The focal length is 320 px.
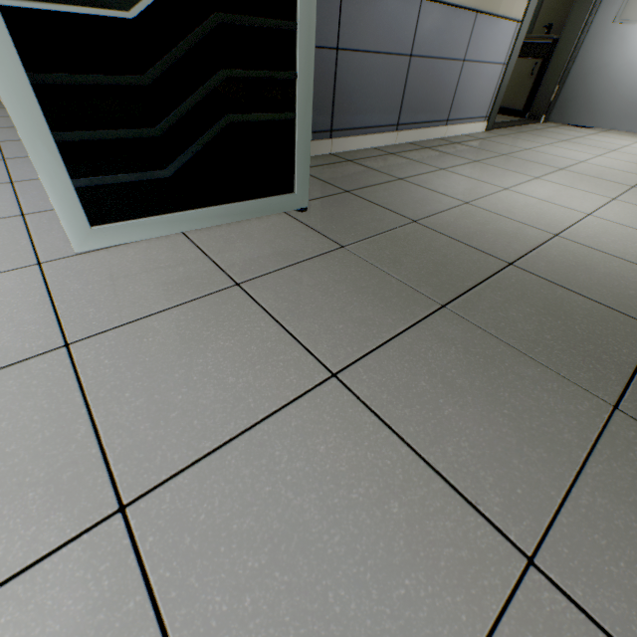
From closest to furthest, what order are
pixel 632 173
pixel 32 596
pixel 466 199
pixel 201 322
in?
1. pixel 32 596
2. pixel 201 322
3. pixel 466 199
4. pixel 632 173

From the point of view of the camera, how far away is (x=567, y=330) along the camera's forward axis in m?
1.02

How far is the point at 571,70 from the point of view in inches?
168

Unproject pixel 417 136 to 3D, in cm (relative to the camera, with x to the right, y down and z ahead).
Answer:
(98, -179, 315)

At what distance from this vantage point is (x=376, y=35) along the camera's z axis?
2.31m

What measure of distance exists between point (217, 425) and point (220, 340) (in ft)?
0.87

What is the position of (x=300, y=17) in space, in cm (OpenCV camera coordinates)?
(-7, -109, 115)

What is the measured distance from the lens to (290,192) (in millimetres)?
1555

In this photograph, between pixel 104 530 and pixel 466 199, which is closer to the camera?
pixel 104 530

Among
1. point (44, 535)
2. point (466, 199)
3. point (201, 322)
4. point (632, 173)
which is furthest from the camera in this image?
point (632, 173)

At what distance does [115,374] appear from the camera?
778 millimetres

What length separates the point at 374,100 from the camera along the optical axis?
2604 millimetres

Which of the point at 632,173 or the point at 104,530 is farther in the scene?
the point at 632,173

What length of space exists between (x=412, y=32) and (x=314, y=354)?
294cm

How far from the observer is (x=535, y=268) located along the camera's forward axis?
1.32 metres

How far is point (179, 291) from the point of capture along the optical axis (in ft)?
3.45

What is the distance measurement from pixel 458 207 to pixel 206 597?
195 cm

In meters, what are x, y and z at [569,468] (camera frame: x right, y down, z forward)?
(0.53, 0.31, 0.67)

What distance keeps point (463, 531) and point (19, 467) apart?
828 millimetres

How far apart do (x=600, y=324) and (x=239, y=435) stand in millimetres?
1184

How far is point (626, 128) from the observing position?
4.36 metres

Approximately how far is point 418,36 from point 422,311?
273cm
